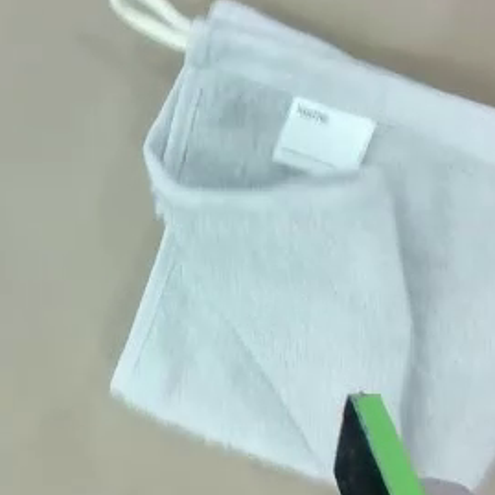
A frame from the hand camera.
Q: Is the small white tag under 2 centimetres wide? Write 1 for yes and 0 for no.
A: 0
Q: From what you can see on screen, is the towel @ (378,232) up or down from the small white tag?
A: down
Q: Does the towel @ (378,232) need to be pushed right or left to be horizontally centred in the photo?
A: left
